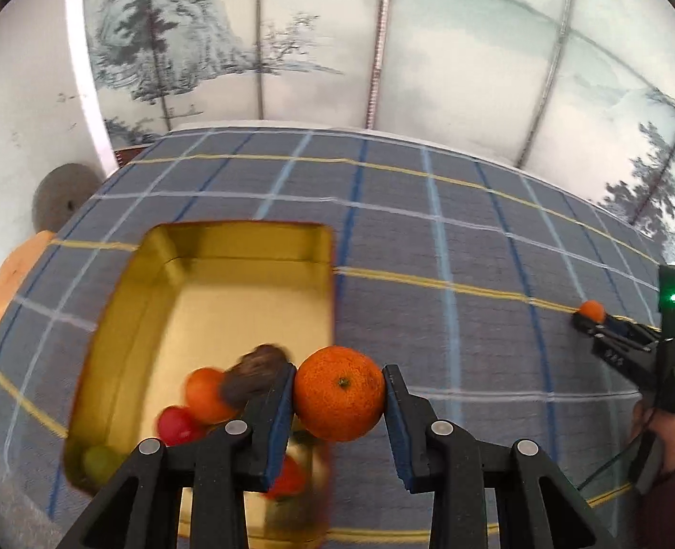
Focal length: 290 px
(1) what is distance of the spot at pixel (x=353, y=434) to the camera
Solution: around 0.093 m
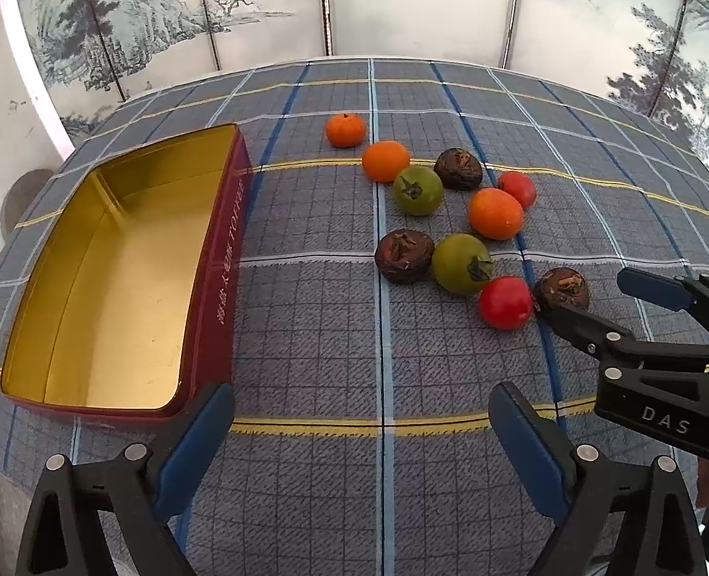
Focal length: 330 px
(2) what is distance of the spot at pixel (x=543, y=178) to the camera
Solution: around 0.258 m
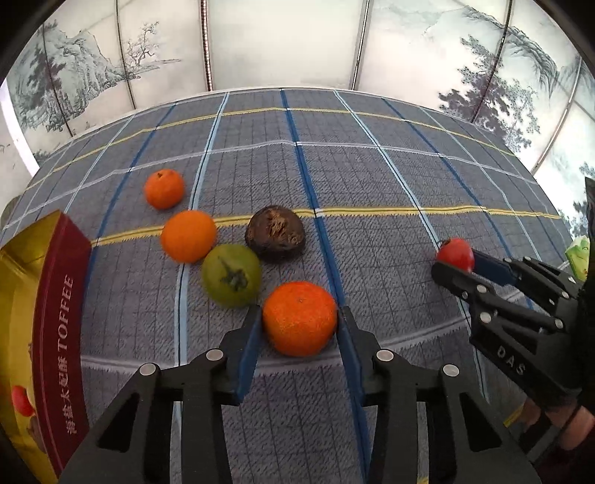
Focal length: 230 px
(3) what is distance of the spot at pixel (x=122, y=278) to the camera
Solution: around 0.138 m
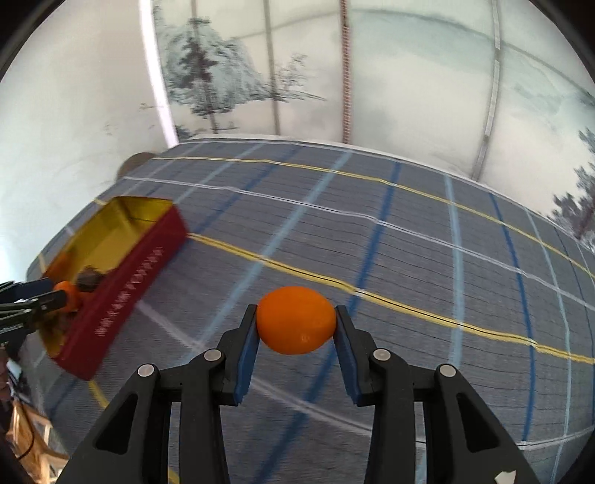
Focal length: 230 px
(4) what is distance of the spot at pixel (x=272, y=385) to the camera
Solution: around 0.145 m
